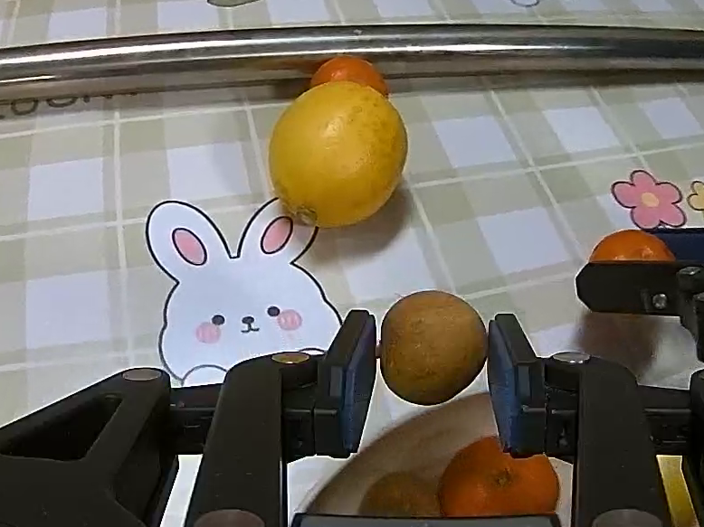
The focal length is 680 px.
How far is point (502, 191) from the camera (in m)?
0.321
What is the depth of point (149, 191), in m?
0.279
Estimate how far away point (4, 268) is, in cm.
23.5
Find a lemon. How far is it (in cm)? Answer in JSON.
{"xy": [337, 146], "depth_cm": 25.7}
